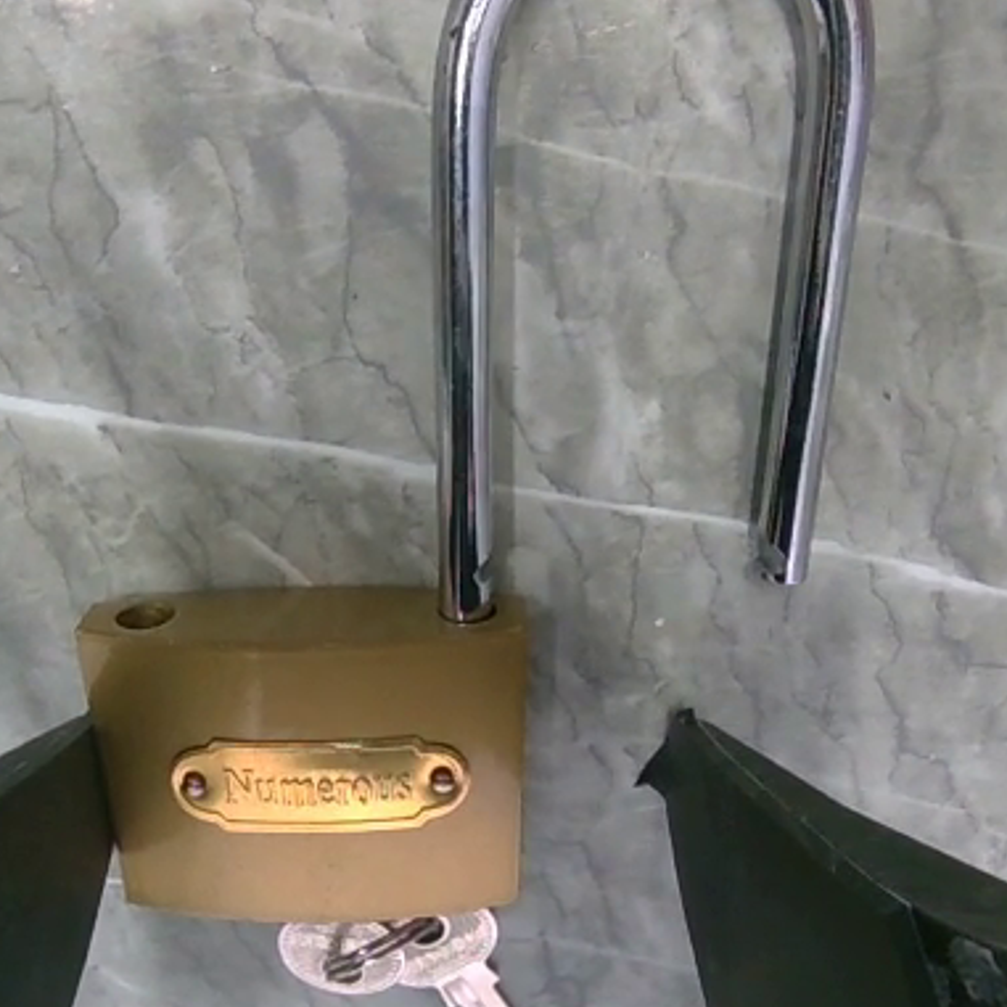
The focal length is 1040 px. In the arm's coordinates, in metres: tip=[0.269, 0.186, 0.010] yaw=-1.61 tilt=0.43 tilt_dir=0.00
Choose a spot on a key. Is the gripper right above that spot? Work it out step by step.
Key: pixel (447, 963)
Spot straight below the gripper: (387, 744)
Offset right in the picture ≈ 0.010 m
Offset up in the picture ≈ -0.042 m
Picture right, in the arm's axes = (cos(yaw), sin(yaw)) = (cos(-1.61), sin(-1.61)) = (-0.039, -0.999)
Picture up, in the arm's axes = (-sin(yaw), cos(yaw)) = (0.999, -0.039)
Move = offset right · picture right + offset up · picture up = 0.010 · (-0.039, -0.999) + (-0.042) · (0.999, -0.039) = (-0.042, -0.008) m
New position = tip + move = (0.269, 0.186) + (-0.042, -0.008) = (0.227, 0.178) m
Length of the move = √((-0.042)² + (-0.008)²) = 0.043 m
Lined up (within 0.02 m)? 0.043 ≥ 0.02, so no
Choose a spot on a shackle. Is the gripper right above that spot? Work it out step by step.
Shackle: pixel (818, 289)
Spot straight below the gripper: (387, 744)
Offset right in the picture ≈ 0.052 m
Offset up in the picture ≈ 0.063 m
Picture right, in the arm's axes = (cos(yaw), sin(yaw)) = (cos(-1.61), sin(-1.61)) = (-0.039, -0.999)
Picture up, in the arm's axes = (-sin(yaw), cos(yaw)) = (0.999, -0.039)
Move = offset right · picture right + offset up · picture up = 0.052 · (-0.039, -0.999) + 0.063 · (0.999, -0.039) = (0.061, -0.054) m
New position = tip + move = (0.269, 0.186) + (0.061, -0.054) = (0.330, 0.132) m
Length of the move = √(0.061² + (-0.054)²) = 0.081 m
Lined up (within 0.02 m)? 0.081 ≥ 0.02, so no
